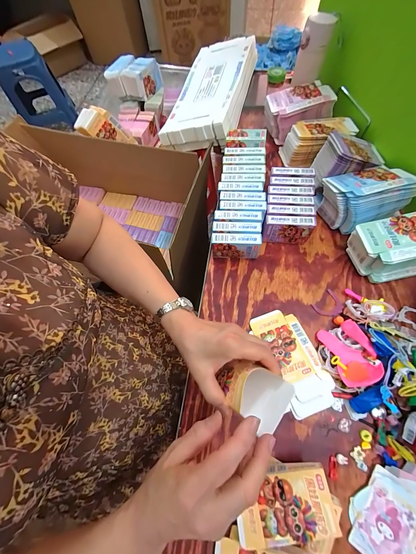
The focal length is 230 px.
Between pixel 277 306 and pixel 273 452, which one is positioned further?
pixel 277 306

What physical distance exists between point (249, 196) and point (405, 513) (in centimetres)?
53.7

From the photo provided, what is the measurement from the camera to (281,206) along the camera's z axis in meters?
0.449

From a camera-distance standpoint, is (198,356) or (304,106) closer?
(198,356)

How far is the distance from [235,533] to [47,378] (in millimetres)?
324

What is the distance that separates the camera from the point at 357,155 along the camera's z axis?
460mm

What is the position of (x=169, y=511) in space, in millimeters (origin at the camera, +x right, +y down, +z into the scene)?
(-32, 197, 192)

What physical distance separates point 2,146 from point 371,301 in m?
0.544

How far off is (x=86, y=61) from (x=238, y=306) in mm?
2705

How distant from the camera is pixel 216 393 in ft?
0.897

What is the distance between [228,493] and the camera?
0.629ft

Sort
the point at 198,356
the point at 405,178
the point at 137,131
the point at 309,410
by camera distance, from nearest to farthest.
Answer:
1. the point at 198,356
2. the point at 309,410
3. the point at 405,178
4. the point at 137,131

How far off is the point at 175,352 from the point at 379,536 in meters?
0.379

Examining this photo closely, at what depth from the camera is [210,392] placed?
0.271 meters

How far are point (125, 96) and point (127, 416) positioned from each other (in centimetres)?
98.0

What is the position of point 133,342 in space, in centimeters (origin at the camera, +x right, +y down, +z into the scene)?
(-11.6, 10.2, 35.8)

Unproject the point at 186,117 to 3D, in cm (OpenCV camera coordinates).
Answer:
(-5.8, -43.3, 62.4)

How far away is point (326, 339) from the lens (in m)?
0.399

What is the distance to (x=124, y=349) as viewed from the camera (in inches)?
13.19

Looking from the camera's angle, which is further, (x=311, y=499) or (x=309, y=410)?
(x=309, y=410)

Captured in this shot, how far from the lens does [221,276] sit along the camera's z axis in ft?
1.542

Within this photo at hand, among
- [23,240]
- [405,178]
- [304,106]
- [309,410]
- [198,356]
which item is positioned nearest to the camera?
[23,240]

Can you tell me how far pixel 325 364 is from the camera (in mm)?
378
